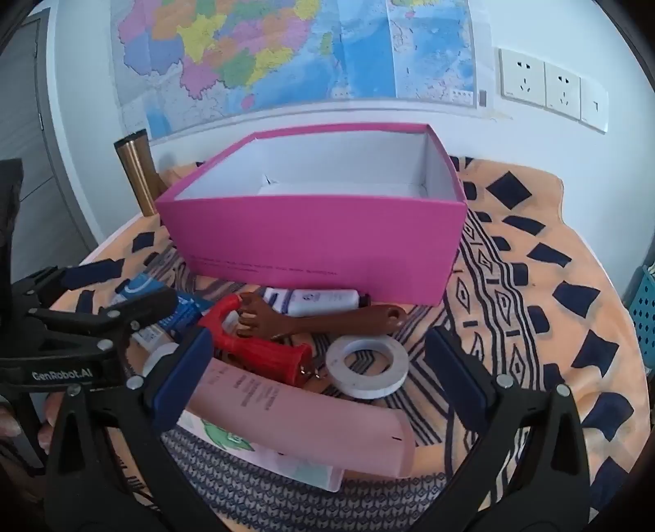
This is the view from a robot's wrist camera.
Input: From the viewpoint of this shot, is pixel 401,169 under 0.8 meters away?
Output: yes
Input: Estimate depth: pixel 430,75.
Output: approx. 0.281 meters
